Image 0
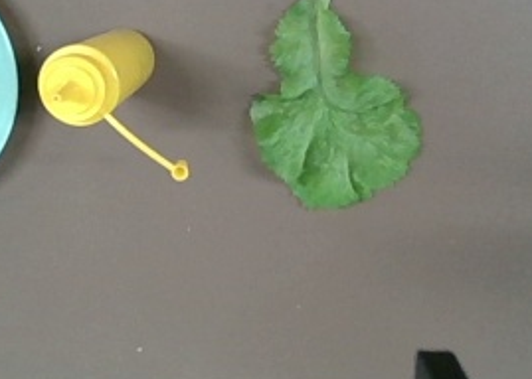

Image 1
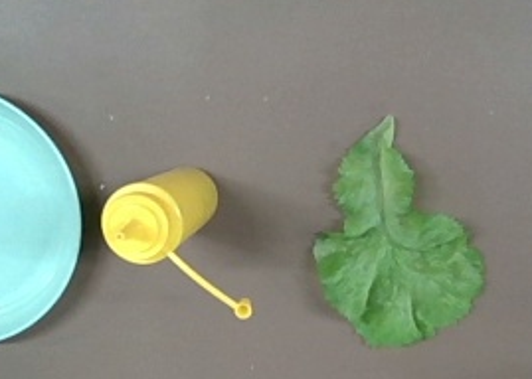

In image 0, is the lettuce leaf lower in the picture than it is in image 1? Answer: No.
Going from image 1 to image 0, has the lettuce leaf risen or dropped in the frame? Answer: Risen.
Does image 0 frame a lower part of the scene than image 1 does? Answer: Yes.
